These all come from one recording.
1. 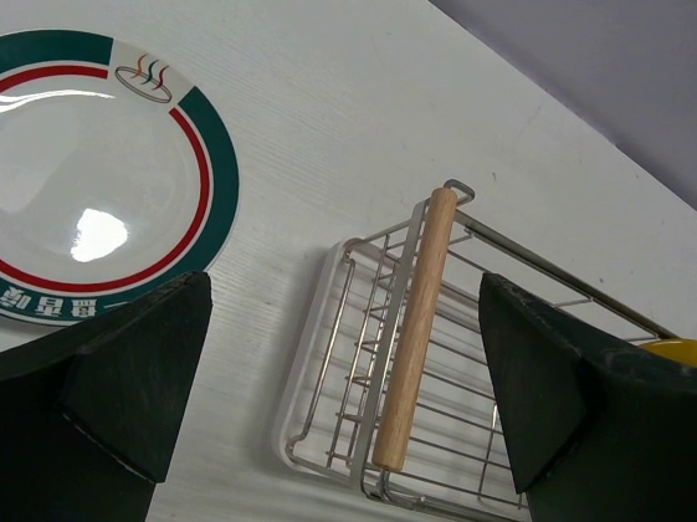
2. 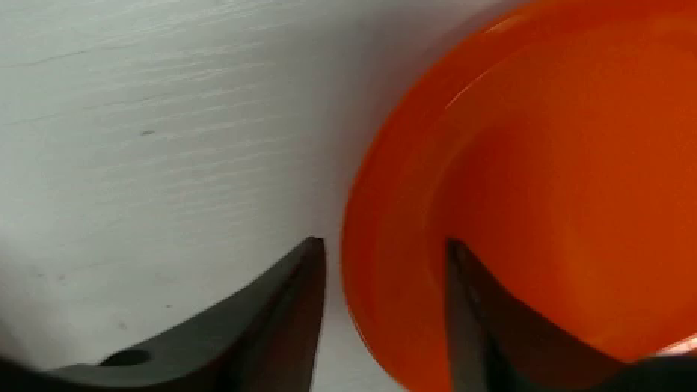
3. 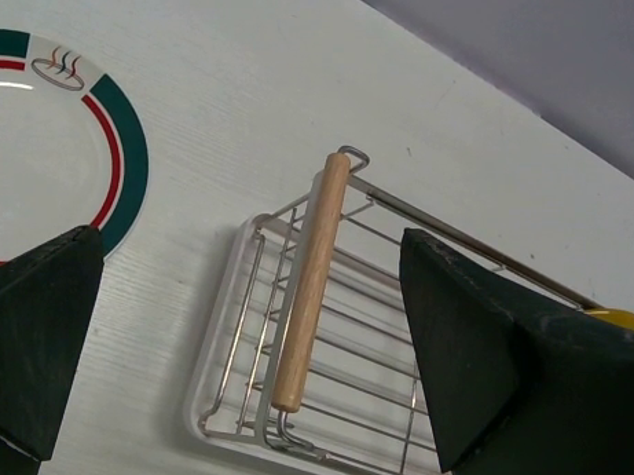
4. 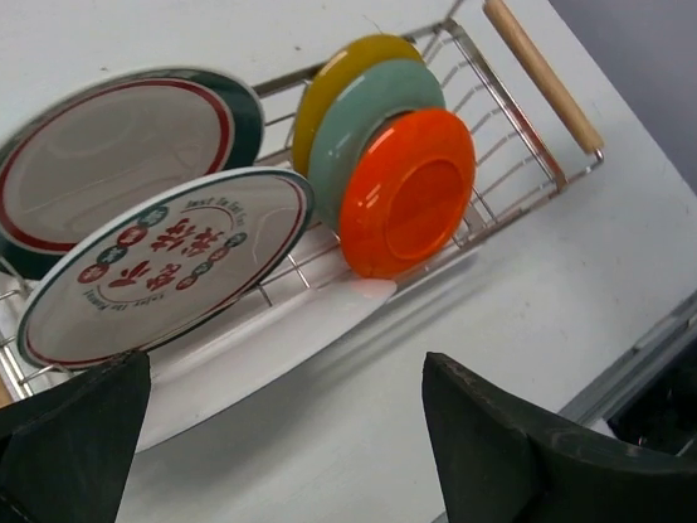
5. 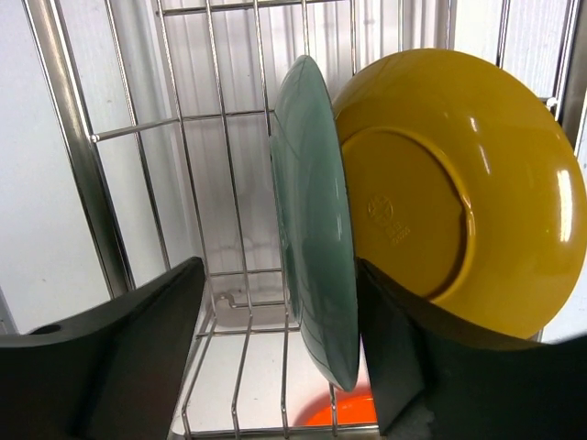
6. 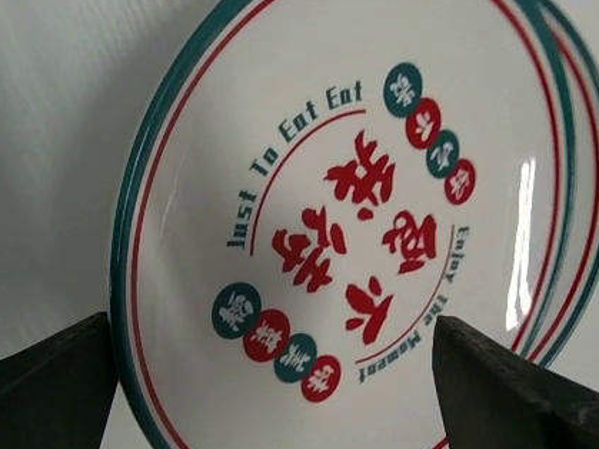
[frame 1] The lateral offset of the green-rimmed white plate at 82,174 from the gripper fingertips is 0.184 m left.
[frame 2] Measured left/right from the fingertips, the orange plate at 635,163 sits 0.071 m right.
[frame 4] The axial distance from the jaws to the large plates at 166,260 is 0.133 m.
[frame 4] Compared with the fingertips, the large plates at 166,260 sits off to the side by 0.079 m left.
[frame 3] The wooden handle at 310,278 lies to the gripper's right.
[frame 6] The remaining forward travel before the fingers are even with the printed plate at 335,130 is 0.071 m.
